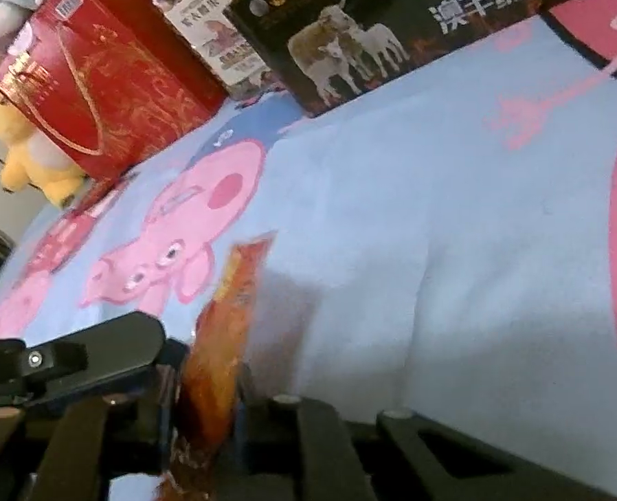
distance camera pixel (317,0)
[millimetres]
244 millimetres
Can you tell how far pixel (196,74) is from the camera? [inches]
18.0 inches
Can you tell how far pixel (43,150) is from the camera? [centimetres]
57.0 centimetres
